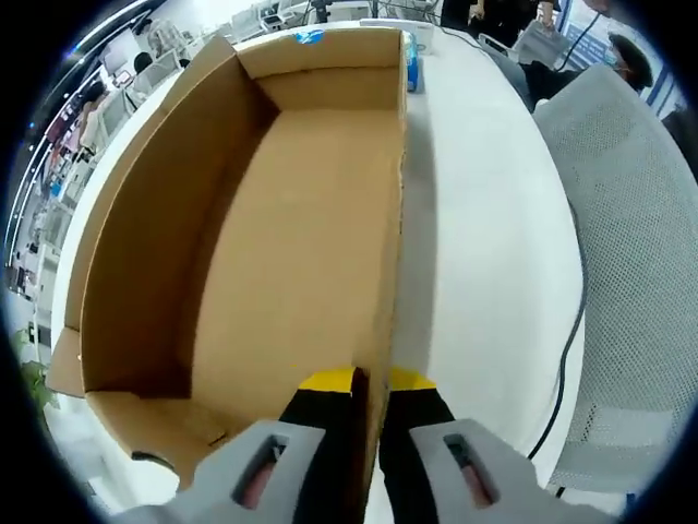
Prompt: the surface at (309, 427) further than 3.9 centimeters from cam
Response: Yes.

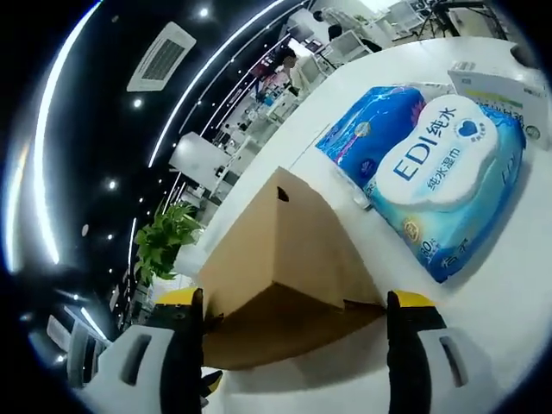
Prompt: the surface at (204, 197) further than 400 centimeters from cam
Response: Yes.

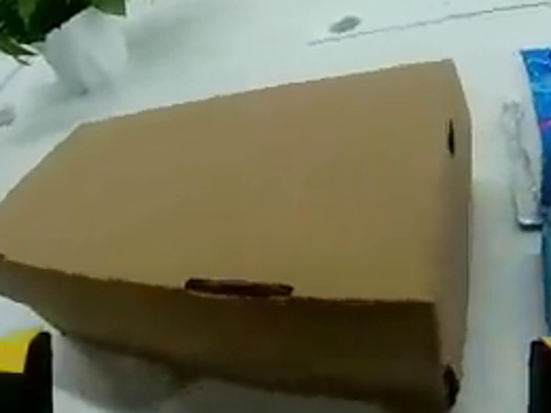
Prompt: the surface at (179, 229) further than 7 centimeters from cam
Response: Yes.

